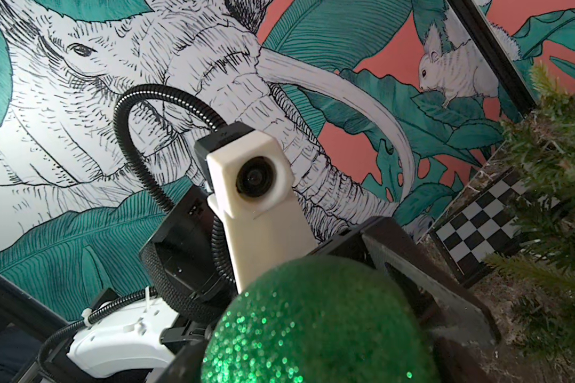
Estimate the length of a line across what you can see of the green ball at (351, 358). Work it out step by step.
Real size: about 4.7 cm
Endpoints: (204, 358), (432, 358)
Apparent size = 432 - 204 = 228 px
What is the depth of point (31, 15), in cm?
58.0
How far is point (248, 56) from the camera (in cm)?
68.4
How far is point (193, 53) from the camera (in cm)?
65.7
